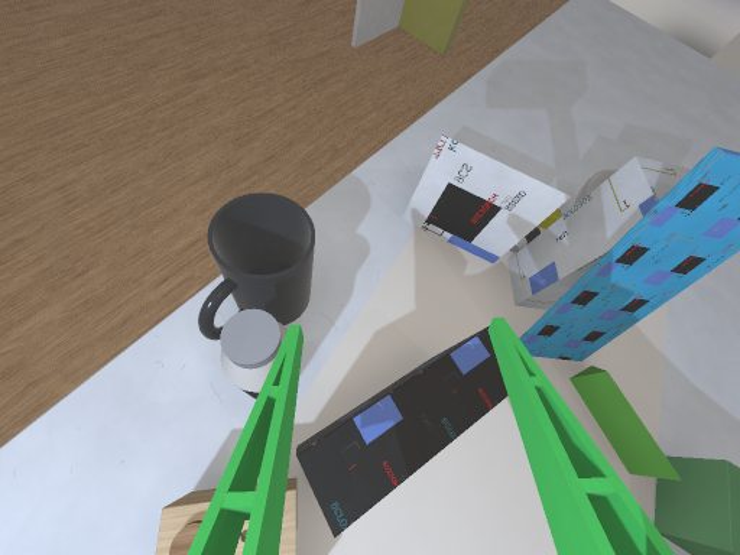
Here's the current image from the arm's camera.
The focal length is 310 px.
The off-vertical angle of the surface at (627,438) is 0°.
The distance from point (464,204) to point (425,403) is 21.9 centimetres.
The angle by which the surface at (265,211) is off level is 90°.
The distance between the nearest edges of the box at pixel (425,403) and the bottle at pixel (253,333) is 4.0 centimetres.
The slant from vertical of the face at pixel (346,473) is 90°.
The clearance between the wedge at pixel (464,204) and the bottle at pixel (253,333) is 20.7 centimetres.
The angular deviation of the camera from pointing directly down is 29°.
